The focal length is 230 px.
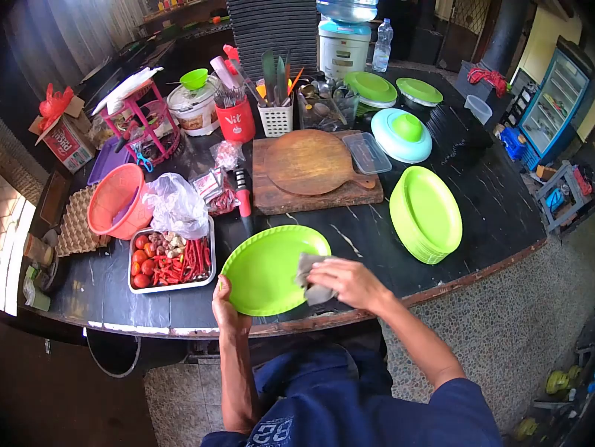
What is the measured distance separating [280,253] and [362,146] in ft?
1.514

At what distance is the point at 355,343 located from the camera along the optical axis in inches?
19.20

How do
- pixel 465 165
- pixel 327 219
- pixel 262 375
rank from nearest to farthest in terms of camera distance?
1. pixel 262 375
2. pixel 327 219
3. pixel 465 165

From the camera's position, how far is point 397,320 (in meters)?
0.377

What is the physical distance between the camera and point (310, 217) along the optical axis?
2.093 feet

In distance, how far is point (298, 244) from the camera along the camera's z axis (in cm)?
50.2

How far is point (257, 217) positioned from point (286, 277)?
211mm

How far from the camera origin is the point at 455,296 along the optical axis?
1.281 m

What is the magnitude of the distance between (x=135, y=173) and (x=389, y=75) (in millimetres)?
1234

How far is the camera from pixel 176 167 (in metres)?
0.726

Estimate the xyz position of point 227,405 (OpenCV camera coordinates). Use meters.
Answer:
(-0.137, 0.361, 0.329)

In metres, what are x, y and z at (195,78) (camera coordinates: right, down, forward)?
(-0.365, -0.525, 0.643)

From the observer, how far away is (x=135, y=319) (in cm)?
50.1

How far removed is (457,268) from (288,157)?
2.015 feet

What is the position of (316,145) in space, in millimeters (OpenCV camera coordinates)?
(59, -245, 689)

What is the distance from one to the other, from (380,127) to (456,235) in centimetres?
44.7

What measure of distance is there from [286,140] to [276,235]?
365mm

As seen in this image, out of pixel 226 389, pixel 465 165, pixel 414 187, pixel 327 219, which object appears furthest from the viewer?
pixel 465 165

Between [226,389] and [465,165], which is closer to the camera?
[226,389]

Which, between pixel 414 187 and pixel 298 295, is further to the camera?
pixel 414 187

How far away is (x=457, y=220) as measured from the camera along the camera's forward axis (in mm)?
477

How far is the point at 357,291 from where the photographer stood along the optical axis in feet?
1.325

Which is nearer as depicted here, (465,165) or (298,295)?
(298,295)
